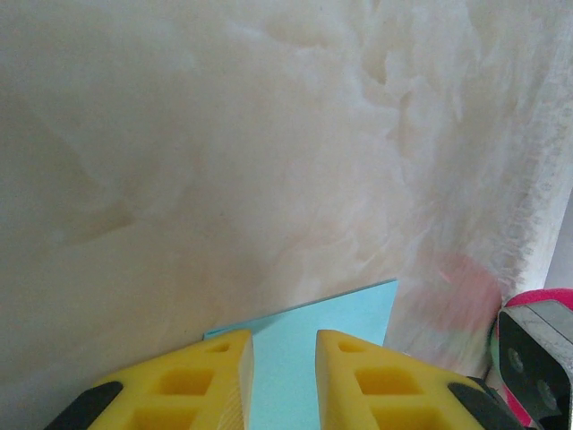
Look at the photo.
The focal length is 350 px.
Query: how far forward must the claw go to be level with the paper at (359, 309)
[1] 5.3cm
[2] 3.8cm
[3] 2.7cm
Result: [2] 3.8cm
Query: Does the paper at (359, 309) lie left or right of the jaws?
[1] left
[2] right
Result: [2] right
